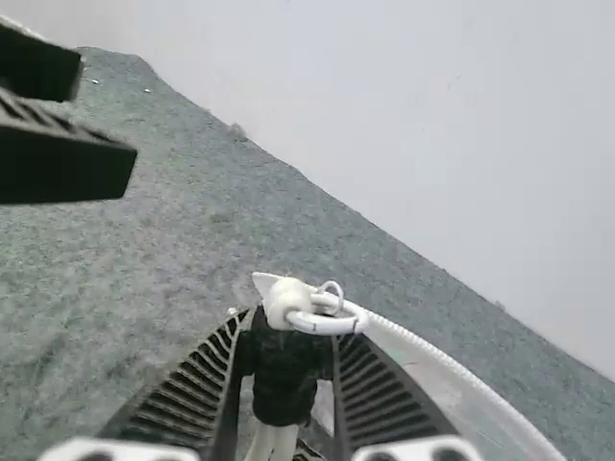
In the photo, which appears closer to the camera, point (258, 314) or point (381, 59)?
point (258, 314)

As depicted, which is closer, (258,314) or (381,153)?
(258,314)

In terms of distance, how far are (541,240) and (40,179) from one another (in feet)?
1.305

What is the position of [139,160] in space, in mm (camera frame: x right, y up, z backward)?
(-179, 71, -440)

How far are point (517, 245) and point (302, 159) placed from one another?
250mm

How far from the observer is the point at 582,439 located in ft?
1.134

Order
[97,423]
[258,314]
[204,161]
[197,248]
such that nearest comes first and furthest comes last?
1. [258,314]
2. [97,423]
3. [197,248]
4. [204,161]

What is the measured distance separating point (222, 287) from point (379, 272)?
0.157 metres

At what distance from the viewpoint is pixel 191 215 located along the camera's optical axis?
0.401m

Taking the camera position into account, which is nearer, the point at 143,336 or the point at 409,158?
the point at 143,336

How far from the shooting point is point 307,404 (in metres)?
0.123

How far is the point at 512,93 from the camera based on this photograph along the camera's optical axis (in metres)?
0.376

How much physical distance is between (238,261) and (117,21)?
43.7 cm

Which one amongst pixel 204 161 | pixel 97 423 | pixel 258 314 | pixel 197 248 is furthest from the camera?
pixel 204 161

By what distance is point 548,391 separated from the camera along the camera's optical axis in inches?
14.75

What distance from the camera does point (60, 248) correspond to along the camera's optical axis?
0.325 metres

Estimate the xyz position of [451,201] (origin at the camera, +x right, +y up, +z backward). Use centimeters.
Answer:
(13.4, 3.0, -43.2)

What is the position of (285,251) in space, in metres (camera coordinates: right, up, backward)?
(-0.029, -0.019, -0.404)

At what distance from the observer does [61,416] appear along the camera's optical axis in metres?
0.239

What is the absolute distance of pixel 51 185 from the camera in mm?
131

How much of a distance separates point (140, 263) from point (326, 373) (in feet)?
0.863

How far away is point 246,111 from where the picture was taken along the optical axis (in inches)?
20.94

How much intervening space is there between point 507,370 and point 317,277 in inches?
7.22
